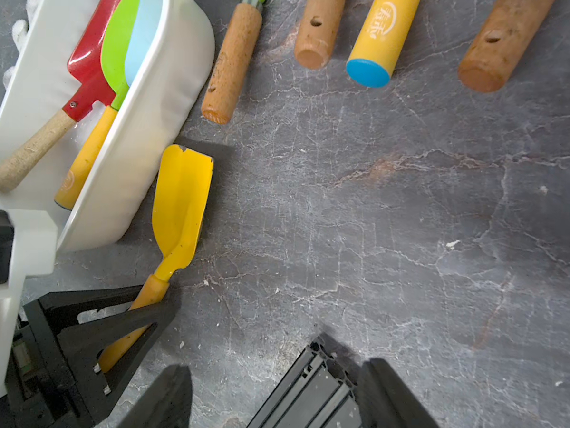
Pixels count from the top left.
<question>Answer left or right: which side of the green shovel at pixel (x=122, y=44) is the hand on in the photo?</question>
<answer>right</answer>
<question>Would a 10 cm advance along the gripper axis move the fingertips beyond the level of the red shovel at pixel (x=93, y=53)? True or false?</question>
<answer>false</answer>
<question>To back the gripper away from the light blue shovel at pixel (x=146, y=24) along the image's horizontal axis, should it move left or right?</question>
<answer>right</answer>
